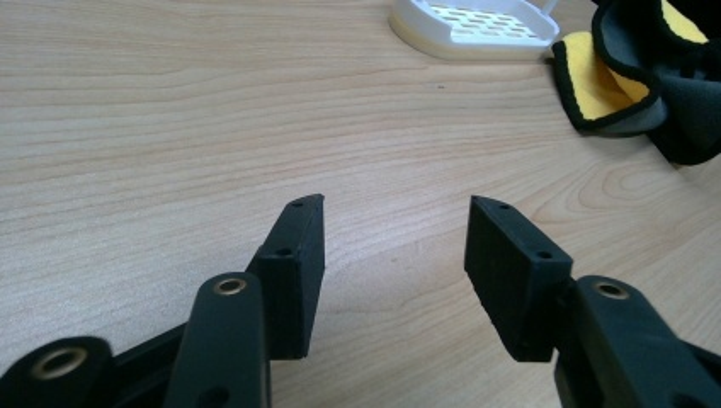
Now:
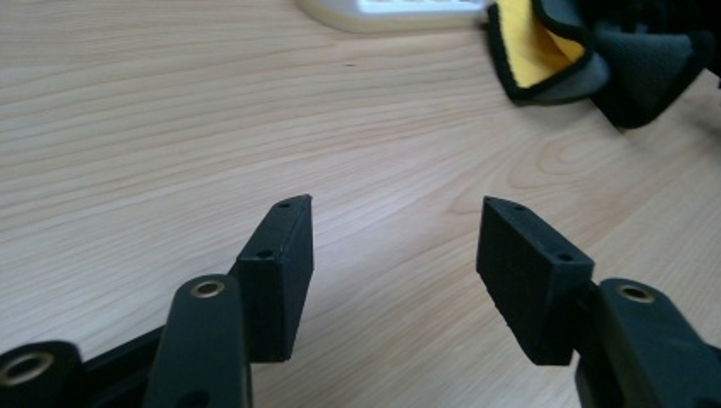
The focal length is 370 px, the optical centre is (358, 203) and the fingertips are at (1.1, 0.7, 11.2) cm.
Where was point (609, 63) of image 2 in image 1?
[667, 104]
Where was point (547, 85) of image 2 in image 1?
[613, 119]
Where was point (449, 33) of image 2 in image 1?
[521, 65]
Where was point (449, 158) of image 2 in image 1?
[529, 175]
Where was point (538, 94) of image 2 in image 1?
[603, 126]
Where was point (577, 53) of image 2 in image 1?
[641, 93]
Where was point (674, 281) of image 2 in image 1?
out of view
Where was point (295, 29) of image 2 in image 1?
[394, 52]
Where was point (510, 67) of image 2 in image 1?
[576, 100]
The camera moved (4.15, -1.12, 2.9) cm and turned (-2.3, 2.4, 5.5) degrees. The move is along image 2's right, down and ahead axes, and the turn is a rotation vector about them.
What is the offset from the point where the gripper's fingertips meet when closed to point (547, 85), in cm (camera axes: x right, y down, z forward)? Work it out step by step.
Match in image 1: (613, 119)
Lens distortion: small
With the camera's turn undone = (613, 119) rotated by (2.3, -2.4, -5.5) degrees = (584, 83)
Parallax in x = 584 - 547 = 37 px
Pixels from centre = 584 - 358 = 226 px
Depth = (focal length · move right - pixels from centre · move ahead) / parallax = (370 · 4.15 - 226 · 2.9) / 37 = (1535.5 - 655.4) / 37 = 880.1 / 37 = 23.8 cm
Right of the camera = (x - centre x) · depth / focal length = (547 - 358) · 23.8 / 370 = 12.2 cm
Down from the camera = (y - centre y) · depth / focal length = (85 - 203) · 23.8 / 370 = -7.6 cm
Offset = (right, down, depth) - fingertips = (12.2, -7.6, 23.8) - (1.1, 0.7, 11.2) = (11.1, -8.3, 12.6) cm
Between the fingers? no
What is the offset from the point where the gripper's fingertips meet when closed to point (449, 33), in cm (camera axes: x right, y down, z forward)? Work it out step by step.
Match in image 1: (521, 65)
Lens distortion: small
With the camera's turn undone = (521, 65) rotated by (2.3, -2.4, -5.5) degrees = (491, 36)
Parallax in x = 491 - 449 = 42 px
Pixels from centre = 491 - 358 = 133 px
Depth = (focal length · move right - pixels from centre · move ahead) / parallax = (370 · 4.15 - 133 · 2.9) / 42 = (1535.5 - 385.7) / 42 = 1149.8 / 42 = 27.4 cm
Right of the camera = (x - centre x) · depth / focal length = (449 - 358) · 27.4 / 370 = 6.7 cm
Down from the camera = (y - centre y) · depth / focal length = (33 - 203) · 27.4 / 370 = -12.6 cm
Offset = (right, down, depth) - fingertips = (6.7, -12.6, 27.4) - (1.1, 0.7, 11.2) = (5.6, -13.3, 16.2) cm
Between the fingers? no
